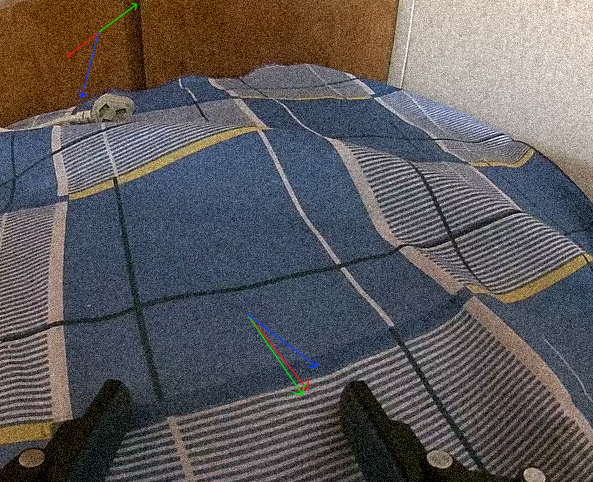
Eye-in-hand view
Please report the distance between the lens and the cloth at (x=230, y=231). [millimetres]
185
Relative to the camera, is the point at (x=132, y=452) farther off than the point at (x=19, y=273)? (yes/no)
no
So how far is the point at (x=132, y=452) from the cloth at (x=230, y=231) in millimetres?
120
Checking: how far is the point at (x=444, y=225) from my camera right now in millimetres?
202
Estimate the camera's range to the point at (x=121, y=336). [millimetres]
125
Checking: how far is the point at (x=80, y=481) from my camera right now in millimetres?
58
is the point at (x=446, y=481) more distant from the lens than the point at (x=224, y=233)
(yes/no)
no
